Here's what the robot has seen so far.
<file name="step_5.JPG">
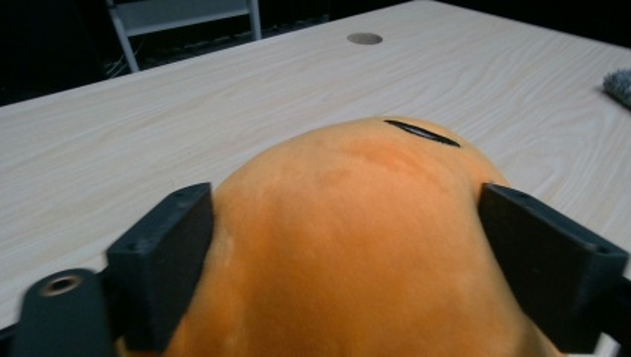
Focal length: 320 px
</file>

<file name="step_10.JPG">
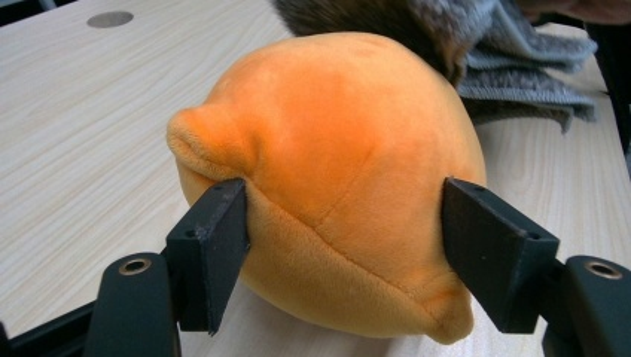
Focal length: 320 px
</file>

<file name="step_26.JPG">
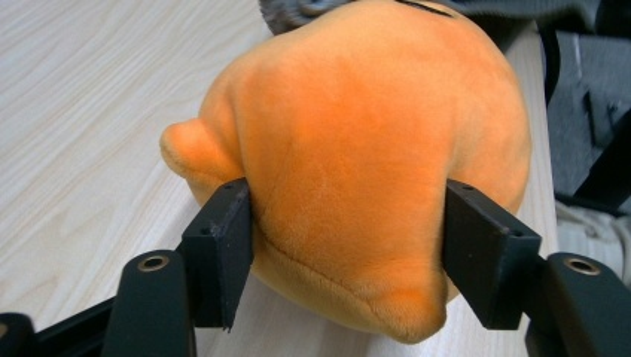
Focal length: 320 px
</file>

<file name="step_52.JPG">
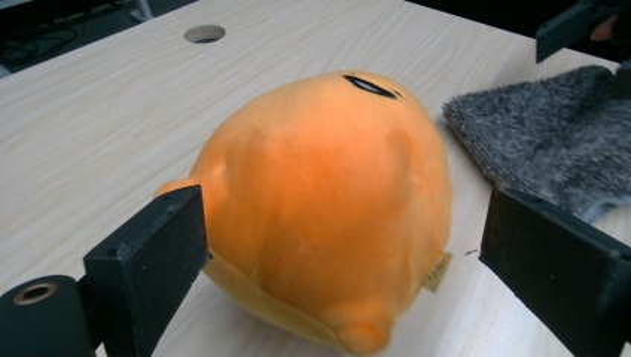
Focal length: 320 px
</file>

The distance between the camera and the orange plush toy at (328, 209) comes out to 11.3 cm.
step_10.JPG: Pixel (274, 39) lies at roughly 34.7 cm from the camera.
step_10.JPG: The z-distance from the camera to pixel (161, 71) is 29.9 cm.
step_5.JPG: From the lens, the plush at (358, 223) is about 7.9 cm away.
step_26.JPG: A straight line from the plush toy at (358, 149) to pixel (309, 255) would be 3.0 cm long.
